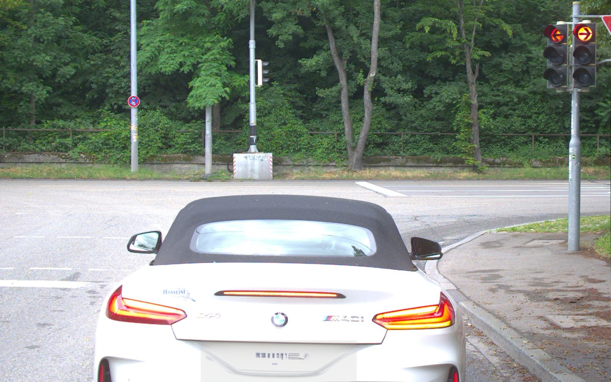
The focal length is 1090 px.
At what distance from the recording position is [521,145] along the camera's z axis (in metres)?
41.7

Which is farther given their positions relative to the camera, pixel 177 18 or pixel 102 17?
pixel 102 17

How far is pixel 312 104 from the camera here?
4292 cm

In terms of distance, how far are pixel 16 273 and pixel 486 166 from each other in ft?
94.4

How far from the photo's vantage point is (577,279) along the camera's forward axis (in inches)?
508

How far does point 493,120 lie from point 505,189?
7.07 meters

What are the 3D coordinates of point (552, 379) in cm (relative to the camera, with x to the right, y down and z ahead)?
(169, 130, 741)

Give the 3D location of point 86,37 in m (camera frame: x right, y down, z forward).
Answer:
(-8.77, -5.99, 44.02)

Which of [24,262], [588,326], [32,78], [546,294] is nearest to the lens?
[588,326]

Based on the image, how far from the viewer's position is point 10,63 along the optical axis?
134ft

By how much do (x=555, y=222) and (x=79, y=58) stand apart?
26.9 metres

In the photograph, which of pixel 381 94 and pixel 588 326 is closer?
pixel 588 326

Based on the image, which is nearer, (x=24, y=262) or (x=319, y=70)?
(x=24, y=262)

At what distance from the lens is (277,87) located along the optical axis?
4353 centimetres

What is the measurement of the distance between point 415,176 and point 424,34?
17.6 feet

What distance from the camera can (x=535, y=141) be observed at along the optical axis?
41.7 meters

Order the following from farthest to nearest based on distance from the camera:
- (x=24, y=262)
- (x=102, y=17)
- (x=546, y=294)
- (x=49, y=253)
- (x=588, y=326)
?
(x=102, y=17) > (x=49, y=253) > (x=24, y=262) > (x=546, y=294) > (x=588, y=326)

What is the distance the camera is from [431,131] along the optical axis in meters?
41.5

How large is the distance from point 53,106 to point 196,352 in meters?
40.2

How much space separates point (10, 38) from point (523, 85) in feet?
63.4

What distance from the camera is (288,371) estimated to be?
4805 millimetres

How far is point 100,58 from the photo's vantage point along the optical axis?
42041 mm

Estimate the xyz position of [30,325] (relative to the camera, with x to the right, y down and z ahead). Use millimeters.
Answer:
(-2434, 1223, 9725)
